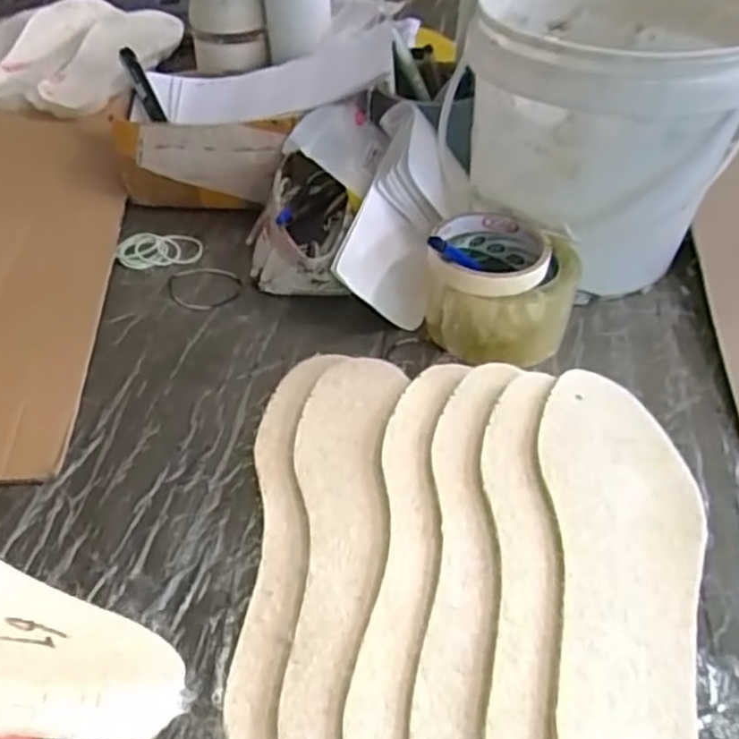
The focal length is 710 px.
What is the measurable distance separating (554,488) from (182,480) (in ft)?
0.745

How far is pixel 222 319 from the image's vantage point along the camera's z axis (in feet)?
1.859

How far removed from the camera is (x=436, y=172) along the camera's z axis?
590mm

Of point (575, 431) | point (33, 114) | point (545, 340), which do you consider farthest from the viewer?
point (33, 114)

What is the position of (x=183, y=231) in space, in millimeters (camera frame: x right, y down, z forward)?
(-175, -130, 653)

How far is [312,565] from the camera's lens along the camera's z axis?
0.385 metres

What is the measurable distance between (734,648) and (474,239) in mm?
319

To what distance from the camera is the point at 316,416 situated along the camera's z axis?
0.469 metres

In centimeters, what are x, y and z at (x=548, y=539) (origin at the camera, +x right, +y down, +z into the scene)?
(9.9, 9.4, 39.8)

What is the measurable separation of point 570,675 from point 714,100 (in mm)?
363

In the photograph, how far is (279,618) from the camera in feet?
1.203

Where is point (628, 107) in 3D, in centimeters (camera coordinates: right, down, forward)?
(16.6, -16.8, 46.8)

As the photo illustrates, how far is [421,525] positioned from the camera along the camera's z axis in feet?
1.323

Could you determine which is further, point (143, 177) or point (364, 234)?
point (143, 177)

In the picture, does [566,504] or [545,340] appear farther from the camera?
[545,340]

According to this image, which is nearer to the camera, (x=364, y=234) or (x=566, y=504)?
(x=566, y=504)

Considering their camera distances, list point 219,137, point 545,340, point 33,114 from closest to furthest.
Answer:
point 545,340
point 219,137
point 33,114

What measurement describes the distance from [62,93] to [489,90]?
1.657 ft

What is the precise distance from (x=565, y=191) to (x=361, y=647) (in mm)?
351

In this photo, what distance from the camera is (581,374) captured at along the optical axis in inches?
19.52

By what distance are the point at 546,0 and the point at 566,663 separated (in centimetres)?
53.1

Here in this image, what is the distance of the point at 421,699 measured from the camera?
0.330 m

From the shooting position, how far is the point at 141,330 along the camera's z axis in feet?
1.810
